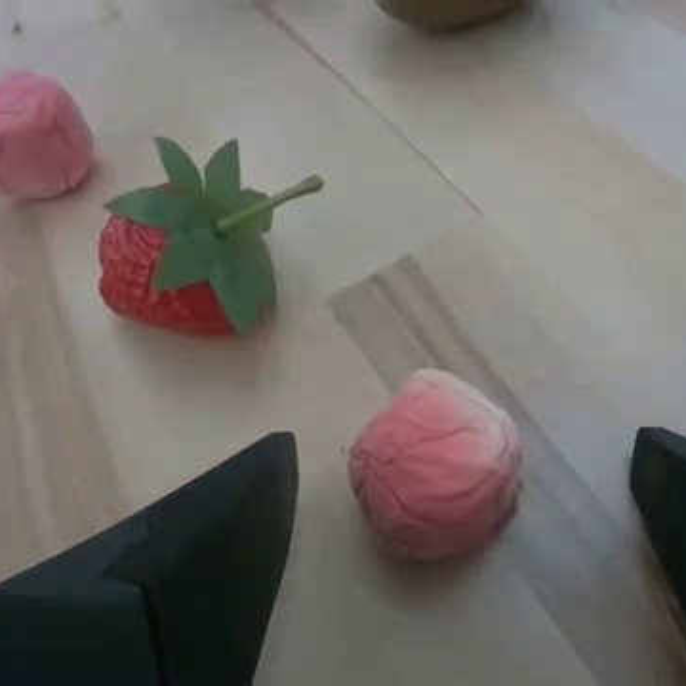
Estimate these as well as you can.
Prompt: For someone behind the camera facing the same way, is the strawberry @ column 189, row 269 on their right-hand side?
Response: No.

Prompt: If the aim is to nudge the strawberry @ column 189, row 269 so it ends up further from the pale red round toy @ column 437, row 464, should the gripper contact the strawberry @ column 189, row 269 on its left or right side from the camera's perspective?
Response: Right.

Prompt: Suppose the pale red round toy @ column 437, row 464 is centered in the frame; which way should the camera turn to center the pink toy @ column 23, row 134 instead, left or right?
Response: Left.

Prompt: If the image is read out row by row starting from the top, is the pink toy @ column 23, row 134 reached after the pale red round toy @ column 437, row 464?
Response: No.

